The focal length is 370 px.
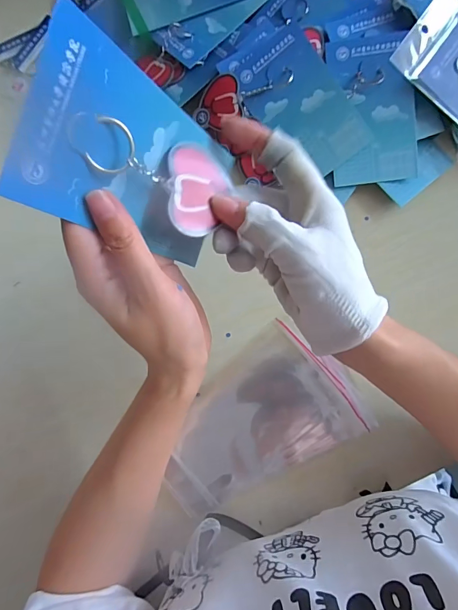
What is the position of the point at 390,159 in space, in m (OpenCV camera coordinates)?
(0.158, -0.141, 0.368)

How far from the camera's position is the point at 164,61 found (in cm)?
41.0

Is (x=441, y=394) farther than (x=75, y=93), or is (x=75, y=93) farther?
(x=441, y=394)

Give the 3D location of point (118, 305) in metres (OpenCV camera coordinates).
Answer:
(-0.060, 0.001, 0.202)

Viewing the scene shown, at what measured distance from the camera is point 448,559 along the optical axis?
0.19 m

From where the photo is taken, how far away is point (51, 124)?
0.16m

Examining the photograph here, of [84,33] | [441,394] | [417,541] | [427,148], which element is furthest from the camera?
[427,148]

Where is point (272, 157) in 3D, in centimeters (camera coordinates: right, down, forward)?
(2.7, -9.0, 23.4)

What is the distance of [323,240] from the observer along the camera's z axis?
21.3 cm

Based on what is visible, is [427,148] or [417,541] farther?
[427,148]

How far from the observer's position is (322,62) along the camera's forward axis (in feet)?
1.21

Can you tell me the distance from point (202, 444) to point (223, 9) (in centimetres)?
45.1

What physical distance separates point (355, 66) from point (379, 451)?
368 millimetres

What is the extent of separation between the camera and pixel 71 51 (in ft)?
0.52

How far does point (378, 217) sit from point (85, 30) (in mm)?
301

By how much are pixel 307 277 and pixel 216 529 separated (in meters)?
0.21

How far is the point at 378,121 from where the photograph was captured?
366 mm

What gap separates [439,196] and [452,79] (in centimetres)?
10.6

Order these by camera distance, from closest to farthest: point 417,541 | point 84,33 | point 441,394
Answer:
point 84,33 → point 417,541 → point 441,394

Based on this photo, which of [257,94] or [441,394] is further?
[257,94]

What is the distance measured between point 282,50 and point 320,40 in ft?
0.14

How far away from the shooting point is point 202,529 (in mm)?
272

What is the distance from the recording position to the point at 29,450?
0.37 metres
